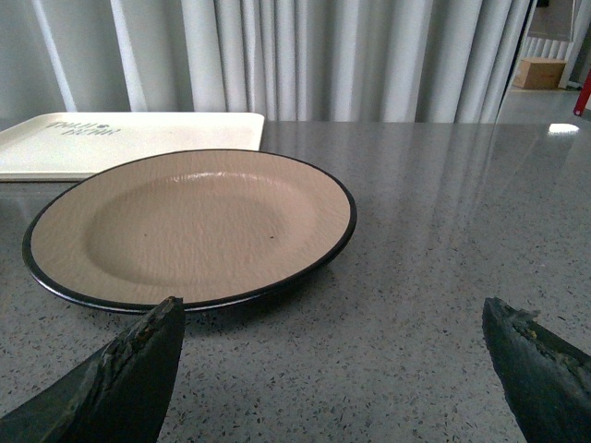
tcp to the plate located at [216, 228] along the approach axis, how far
17.6 cm
how far is the plate located at [216, 228] off the gripper centerline, left or right?
7.1 cm to the left
